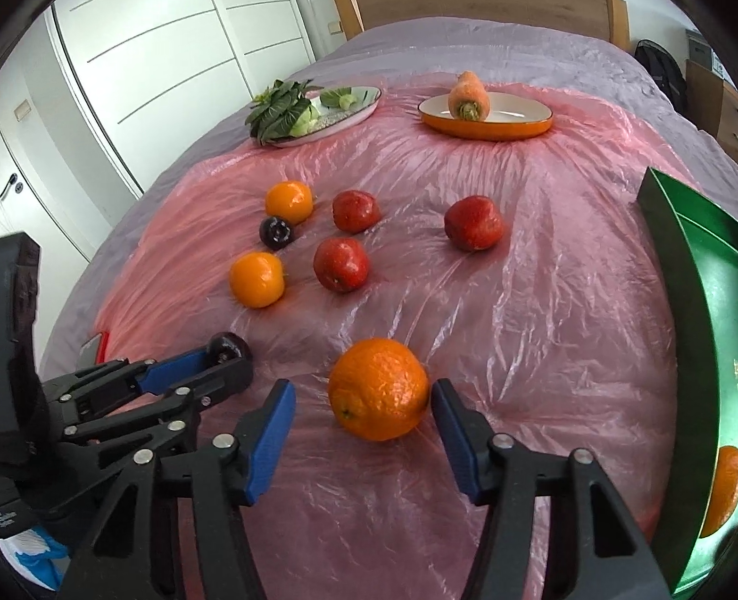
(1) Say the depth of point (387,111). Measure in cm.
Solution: 34.2cm
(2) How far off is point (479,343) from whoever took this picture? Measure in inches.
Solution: 4.9in
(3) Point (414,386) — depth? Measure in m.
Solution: 0.107m
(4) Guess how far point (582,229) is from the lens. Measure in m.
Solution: 0.143m
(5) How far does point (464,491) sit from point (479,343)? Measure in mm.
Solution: 71mm
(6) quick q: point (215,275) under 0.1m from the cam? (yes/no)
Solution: no
